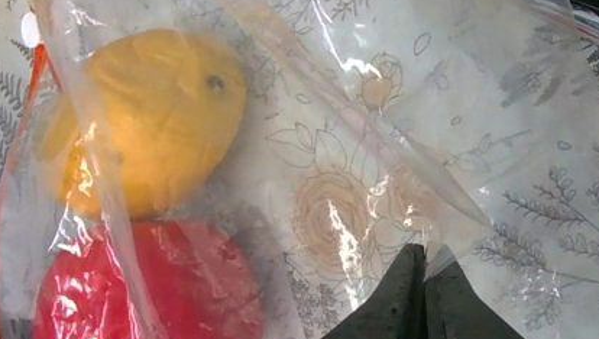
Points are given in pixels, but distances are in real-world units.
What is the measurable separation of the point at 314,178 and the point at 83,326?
9.1cm

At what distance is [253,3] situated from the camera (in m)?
0.24

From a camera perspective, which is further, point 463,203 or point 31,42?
point 31,42

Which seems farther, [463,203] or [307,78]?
[307,78]

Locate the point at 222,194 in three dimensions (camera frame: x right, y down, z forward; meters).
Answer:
(-0.027, 0.009, 0.239)

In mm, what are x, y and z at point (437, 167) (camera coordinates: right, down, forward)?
(45, -1, 197)

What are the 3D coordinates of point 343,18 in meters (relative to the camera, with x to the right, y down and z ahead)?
(0.016, -0.052, 0.219)

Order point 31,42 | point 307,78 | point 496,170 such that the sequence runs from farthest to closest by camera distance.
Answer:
point 31,42
point 307,78
point 496,170

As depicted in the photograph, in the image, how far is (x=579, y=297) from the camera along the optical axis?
17.1cm

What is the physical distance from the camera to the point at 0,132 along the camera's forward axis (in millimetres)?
404

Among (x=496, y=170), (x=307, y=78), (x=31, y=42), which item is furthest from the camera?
(x=31, y=42)

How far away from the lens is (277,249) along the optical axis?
23.4 cm

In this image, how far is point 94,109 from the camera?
0.23 m

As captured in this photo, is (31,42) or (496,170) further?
(31,42)

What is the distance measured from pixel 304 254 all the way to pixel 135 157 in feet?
0.21

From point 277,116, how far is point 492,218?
3.42 inches

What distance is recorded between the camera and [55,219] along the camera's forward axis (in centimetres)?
23.3

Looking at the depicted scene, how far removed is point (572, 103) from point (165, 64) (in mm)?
139

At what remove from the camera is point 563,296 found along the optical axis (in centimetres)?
17.5

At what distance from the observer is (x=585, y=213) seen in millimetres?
167

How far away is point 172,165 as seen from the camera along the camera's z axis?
0.23 metres

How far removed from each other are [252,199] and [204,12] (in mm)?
76
